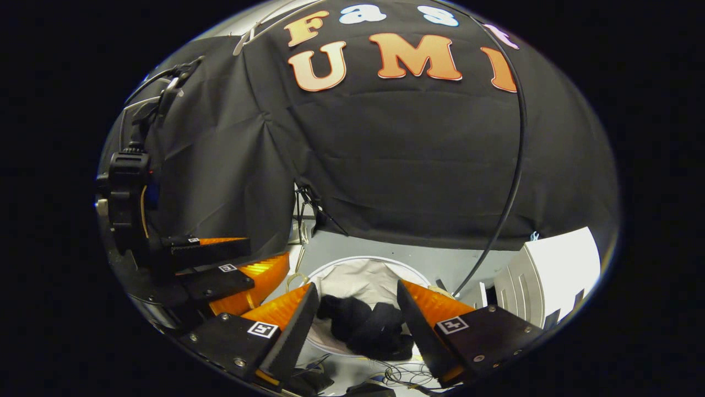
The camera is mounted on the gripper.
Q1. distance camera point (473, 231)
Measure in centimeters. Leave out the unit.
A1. 86.5

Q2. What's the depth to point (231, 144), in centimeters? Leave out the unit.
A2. 69.9

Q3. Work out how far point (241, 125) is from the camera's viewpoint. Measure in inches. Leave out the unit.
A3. 28.2

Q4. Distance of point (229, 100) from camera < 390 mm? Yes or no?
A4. no

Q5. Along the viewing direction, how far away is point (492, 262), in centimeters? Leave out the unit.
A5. 84.3

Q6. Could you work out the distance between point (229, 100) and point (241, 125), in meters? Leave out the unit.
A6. 0.210

